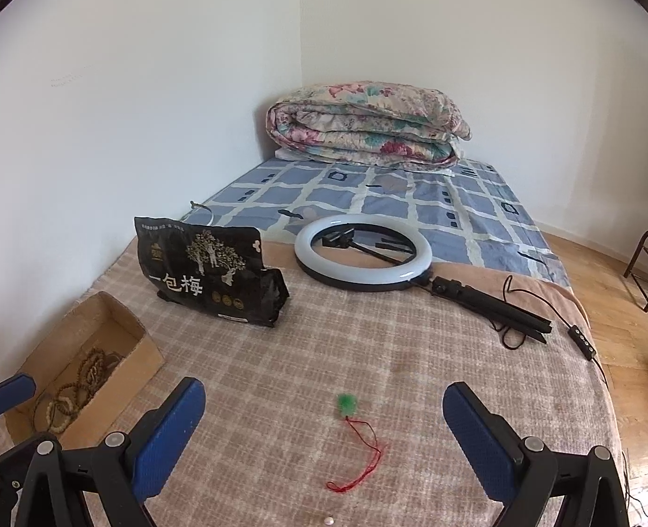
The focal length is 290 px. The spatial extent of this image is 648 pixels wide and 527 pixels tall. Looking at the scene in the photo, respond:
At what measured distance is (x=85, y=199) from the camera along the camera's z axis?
0.428 meters

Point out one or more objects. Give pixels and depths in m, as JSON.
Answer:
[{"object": "bed", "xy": [483, 214], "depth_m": 0.744}]

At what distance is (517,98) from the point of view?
3.400 feet

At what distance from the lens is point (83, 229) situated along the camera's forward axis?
0.435 meters

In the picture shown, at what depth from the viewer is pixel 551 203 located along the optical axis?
1261 mm

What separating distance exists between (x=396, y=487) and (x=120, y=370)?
0.323 meters

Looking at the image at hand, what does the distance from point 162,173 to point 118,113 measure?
217 mm

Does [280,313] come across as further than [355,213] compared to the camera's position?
No

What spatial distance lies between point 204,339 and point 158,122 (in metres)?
0.571

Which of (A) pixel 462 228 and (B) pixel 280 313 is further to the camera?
(A) pixel 462 228

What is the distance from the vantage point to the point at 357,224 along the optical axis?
618 mm

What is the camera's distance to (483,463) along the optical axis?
0.062 meters

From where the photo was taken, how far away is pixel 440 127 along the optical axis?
0.863 m

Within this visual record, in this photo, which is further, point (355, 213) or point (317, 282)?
point (355, 213)

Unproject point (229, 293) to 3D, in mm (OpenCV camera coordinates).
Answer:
(-124, 39, 365)

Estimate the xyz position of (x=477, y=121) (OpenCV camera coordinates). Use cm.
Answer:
(77.7, -74.7, 119.2)

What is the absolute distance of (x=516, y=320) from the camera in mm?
363

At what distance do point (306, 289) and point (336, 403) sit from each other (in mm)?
201
